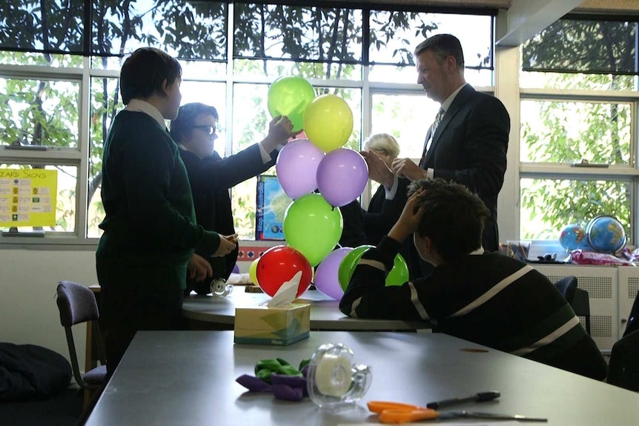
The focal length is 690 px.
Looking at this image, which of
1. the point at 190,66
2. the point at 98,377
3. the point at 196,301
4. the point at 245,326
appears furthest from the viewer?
the point at 190,66

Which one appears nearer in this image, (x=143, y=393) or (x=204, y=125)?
(x=143, y=393)

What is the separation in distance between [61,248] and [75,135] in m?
0.79

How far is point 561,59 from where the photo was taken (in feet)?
17.0

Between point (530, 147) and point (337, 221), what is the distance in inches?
127

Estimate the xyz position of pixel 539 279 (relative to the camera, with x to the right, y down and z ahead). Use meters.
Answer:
(0.54, 0.16, 1.68)

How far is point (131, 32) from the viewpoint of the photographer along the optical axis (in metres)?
4.81

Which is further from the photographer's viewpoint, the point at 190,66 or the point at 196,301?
the point at 190,66

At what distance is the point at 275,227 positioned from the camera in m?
4.93

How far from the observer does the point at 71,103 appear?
480cm

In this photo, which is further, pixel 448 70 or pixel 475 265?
pixel 448 70

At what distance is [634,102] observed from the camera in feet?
17.4

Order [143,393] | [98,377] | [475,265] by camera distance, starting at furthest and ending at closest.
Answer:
1. [98,377]
2. [475,265]
3. [143,393]

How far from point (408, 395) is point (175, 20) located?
4381mm

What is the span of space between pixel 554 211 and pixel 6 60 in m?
4.11

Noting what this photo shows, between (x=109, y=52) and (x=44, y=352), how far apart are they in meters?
2.06

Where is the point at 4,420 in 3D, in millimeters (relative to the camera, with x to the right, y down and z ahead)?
(-1565, 1030, 3410)

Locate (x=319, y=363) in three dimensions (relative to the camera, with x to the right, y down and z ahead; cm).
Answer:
(0, 19, 86)

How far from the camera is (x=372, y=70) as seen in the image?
5.07 m

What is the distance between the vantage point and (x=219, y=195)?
2664 mm

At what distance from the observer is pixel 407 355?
1.31 metres

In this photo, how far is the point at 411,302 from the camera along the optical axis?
5.62 ft

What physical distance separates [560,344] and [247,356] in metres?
0.76
